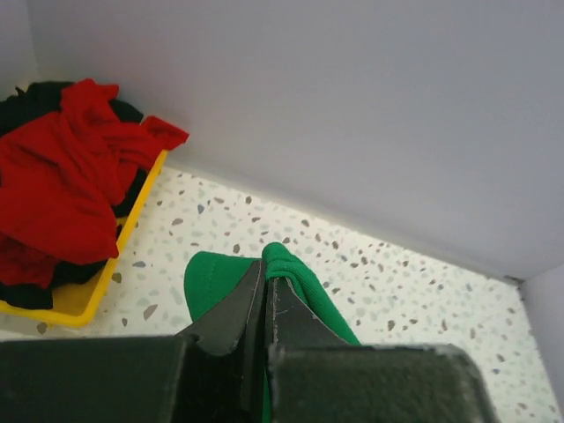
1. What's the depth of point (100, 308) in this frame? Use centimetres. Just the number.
48.6
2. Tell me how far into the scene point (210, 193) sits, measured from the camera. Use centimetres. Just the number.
67.6
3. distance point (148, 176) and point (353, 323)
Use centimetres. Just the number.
44.5
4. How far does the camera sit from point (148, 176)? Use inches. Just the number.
22.4
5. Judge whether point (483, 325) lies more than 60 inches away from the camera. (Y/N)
N
